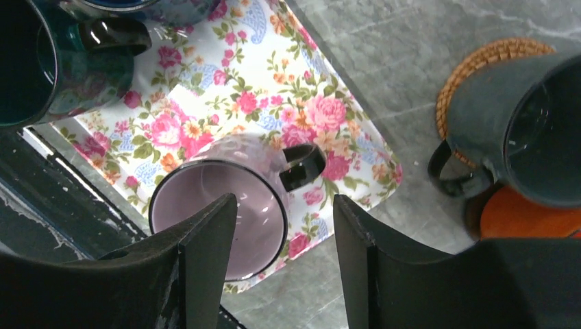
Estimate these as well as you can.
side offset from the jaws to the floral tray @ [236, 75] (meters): 0.044 to the left
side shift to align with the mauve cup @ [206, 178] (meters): 0.069 to the left
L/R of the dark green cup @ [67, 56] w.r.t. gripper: left
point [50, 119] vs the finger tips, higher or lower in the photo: higher
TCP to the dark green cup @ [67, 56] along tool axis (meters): 0.073
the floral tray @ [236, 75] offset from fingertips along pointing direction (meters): 0.132
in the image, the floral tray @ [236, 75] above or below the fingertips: above
